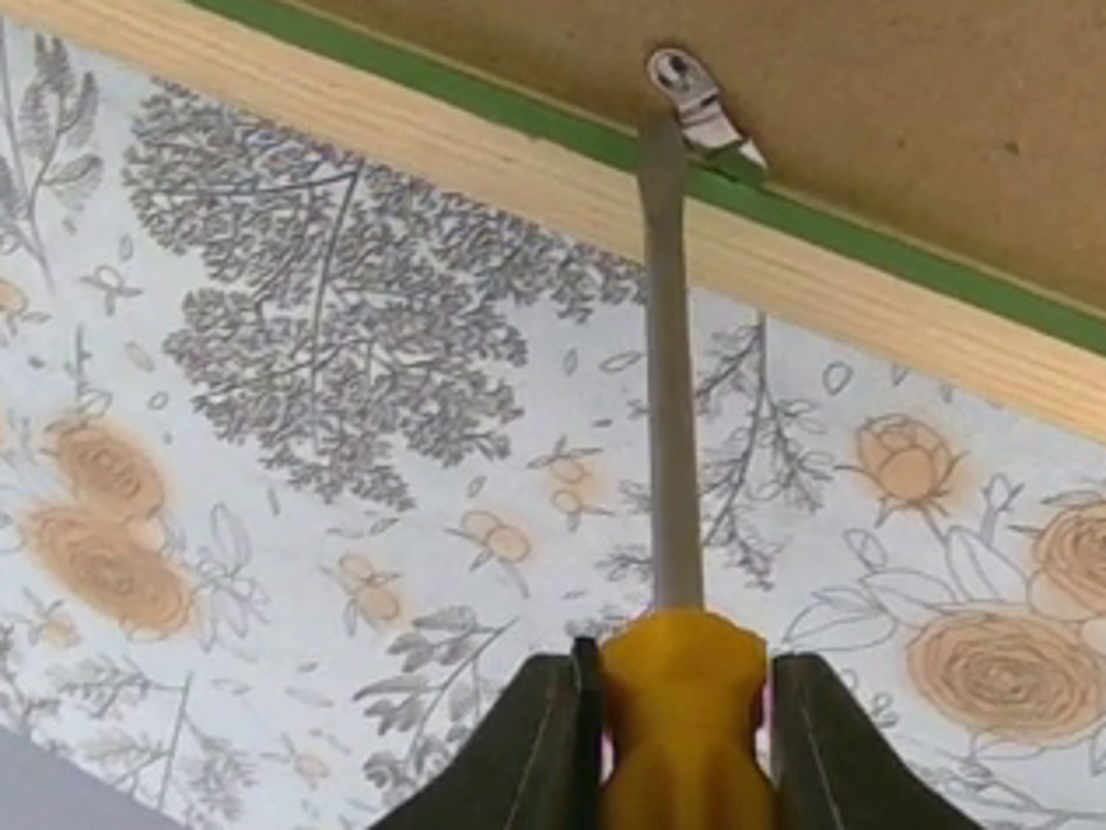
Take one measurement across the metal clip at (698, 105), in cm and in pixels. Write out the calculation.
Actual size ≈ 1.7 cm
Opposite edges: (663, 48), (727, 152)
Size in pixels = √((727 - 663)² + (152 - 48)²) = 122 px
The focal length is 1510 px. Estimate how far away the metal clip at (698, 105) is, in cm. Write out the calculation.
Depth = focal length · actual size / size in pixels = 1510 · 1.7 / 122 = 21.0 cm
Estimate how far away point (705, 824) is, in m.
0.115
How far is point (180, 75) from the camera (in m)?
0.235
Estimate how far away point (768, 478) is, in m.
0.272
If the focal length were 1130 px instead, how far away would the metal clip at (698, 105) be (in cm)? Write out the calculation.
Depth = focal length · actual size / size in pixels = 1130 · 1.7 / 122 = 15.7 cm
